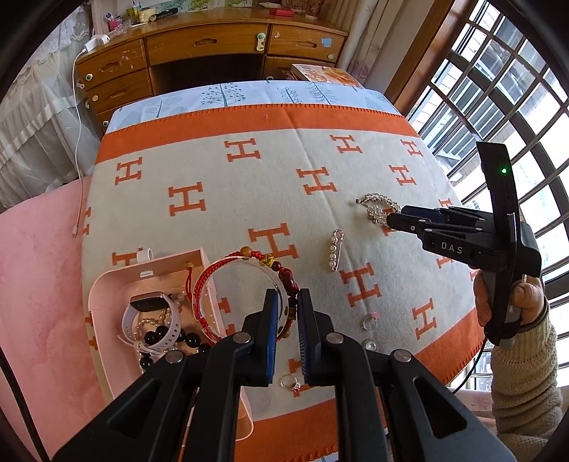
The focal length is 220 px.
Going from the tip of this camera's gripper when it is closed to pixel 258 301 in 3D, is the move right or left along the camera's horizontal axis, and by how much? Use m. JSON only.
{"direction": "left", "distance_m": 0.026}

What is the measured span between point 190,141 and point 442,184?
479 millimetres

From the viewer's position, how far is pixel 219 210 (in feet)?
0.82

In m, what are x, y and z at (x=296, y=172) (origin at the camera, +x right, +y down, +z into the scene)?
(0.018, -0.095, 0.292)

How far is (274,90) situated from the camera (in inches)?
14.63

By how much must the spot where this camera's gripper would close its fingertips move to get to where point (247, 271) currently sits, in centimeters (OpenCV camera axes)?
(-3.8, -0.3, 10.1)

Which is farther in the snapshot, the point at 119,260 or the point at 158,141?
the point at 158,141

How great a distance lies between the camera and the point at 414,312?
24.5 cm

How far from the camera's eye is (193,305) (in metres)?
0.12

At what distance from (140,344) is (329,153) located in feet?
1.14

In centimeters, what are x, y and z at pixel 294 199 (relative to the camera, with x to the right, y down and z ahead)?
(1.4, -5.3, 27.4)

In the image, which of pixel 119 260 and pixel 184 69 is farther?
pixel 184 69

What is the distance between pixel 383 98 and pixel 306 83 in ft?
0.73

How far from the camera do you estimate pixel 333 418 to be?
0.597ft

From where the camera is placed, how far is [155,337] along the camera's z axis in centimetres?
17.2

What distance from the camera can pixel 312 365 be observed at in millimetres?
68

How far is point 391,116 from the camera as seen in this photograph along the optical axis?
1.356 ft

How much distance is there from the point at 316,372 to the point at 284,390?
168mm

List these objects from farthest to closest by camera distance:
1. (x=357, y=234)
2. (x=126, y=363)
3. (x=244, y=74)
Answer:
(x=244, y=74) → (x=357, y=234) → (x=126, y=363)

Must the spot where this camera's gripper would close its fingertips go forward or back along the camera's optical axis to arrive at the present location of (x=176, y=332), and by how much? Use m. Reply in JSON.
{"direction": "forward", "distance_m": 0.035}

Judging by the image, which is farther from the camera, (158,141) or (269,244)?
(158,141)

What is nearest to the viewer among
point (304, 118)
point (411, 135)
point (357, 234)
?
point (357, 234)

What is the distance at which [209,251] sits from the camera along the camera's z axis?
0.761 feet

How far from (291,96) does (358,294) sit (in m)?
0.38

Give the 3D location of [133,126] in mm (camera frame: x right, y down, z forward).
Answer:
(-266, -204, 282)

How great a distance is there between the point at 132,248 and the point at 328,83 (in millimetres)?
528

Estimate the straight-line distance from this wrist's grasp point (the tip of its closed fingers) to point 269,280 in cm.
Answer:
10.3
